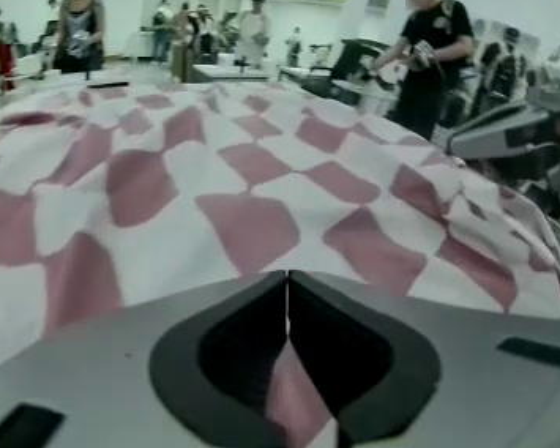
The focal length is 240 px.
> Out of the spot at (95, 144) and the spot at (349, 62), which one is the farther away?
the spot at (349, 62)
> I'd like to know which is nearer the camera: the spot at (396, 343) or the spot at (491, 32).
the spot at (396, 343)
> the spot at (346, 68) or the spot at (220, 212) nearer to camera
the spot at (220, 212)
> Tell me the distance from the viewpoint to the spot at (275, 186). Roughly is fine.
about 10 inches
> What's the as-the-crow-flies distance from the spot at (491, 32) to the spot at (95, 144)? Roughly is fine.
about 158 inches
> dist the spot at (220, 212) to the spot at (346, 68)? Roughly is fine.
about 105 inches
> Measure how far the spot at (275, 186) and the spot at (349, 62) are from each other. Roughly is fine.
about 104 inches
